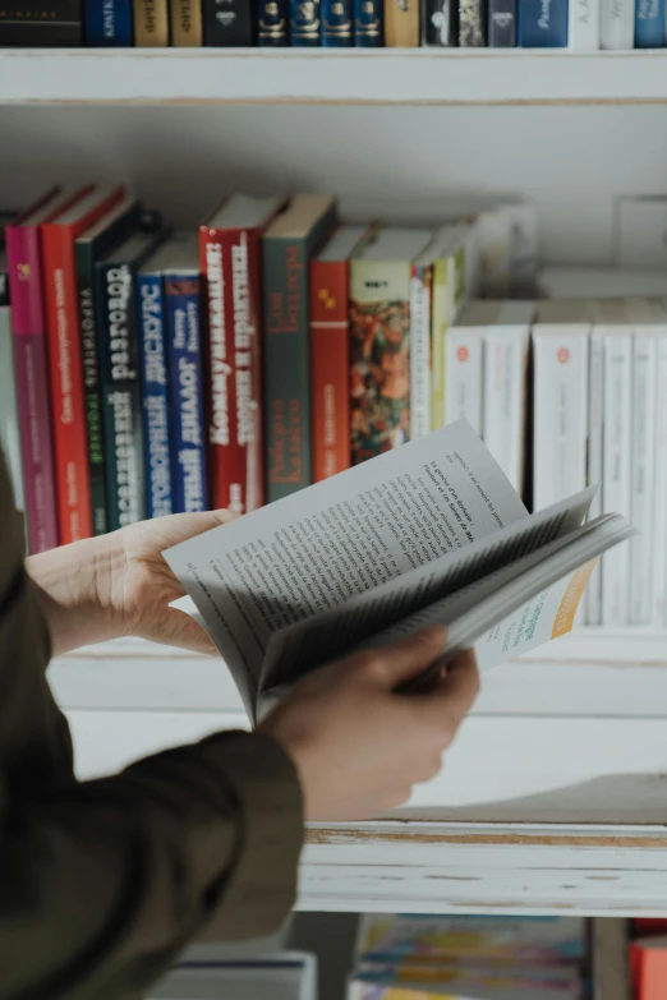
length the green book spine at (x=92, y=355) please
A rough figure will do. 20 centimetres
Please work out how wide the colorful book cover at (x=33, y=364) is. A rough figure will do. 2 centimetres
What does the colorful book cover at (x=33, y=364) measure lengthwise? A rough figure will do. 22 centimetres
